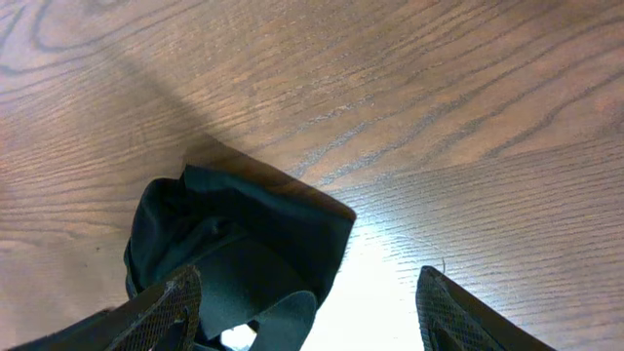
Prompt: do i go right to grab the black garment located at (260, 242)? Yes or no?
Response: no

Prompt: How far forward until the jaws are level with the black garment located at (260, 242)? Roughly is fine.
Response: approx. 0.14 m

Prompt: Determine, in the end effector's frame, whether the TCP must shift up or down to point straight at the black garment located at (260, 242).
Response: down

